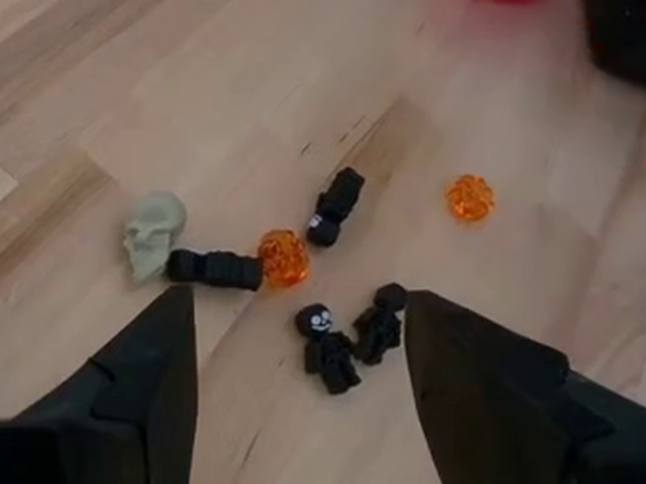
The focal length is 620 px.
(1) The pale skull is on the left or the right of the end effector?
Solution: Left
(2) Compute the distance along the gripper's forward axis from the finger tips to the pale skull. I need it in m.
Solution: 0.107 m
